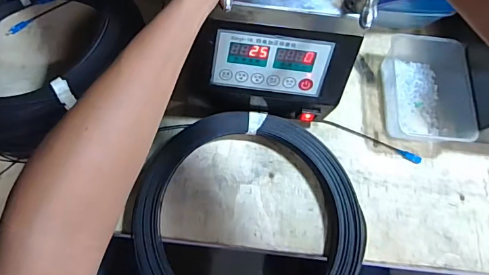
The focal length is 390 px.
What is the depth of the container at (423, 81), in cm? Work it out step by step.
Edges: (427, 36), (427, 142)
Actual size ≈ 17.4 cm
Size in the image = 142 − 36 = 106 px
Depth = focal length × actual size ÷ size in the image = 390 × 17.4 ÷ 106 = 64.0 cm
